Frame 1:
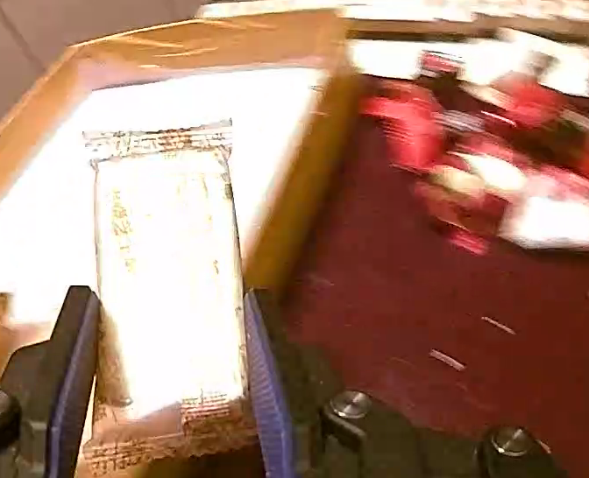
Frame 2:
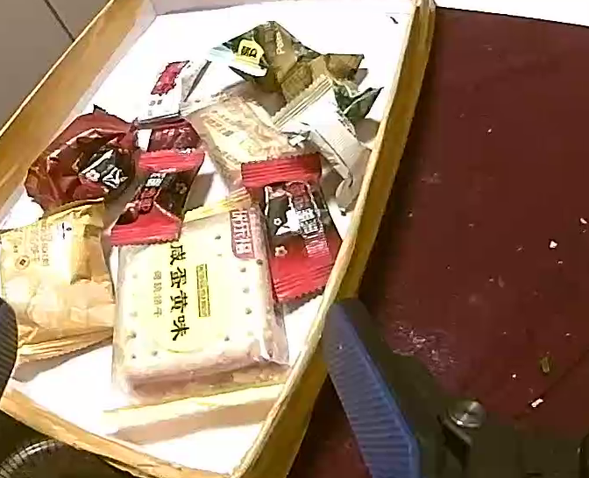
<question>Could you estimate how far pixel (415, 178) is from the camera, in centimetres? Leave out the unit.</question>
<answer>24.6</answer>
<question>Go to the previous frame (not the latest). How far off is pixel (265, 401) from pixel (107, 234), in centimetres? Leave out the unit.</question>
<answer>5.4</answer>
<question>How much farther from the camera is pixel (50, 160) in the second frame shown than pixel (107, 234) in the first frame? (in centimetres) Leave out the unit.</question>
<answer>15.2</answer>
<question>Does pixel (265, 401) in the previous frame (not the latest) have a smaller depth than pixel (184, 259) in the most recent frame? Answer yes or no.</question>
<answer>Yes.</answer>
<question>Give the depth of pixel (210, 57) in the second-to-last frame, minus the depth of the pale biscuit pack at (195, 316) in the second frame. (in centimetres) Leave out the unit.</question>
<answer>14.1</answer>
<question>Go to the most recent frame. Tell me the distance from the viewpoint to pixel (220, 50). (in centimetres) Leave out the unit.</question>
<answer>28.8</answer>
